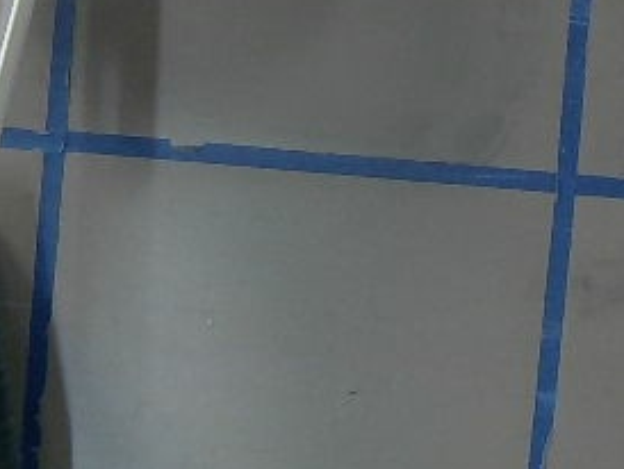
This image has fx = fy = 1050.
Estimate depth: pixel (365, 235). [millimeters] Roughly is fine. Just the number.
508
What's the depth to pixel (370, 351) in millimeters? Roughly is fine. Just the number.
513
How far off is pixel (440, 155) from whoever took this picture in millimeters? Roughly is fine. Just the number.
500
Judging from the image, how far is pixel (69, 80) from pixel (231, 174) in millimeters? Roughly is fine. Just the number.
89
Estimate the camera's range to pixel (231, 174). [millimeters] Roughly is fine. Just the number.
516
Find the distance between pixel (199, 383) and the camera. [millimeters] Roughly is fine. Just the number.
526
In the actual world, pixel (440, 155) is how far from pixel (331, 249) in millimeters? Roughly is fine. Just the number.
69
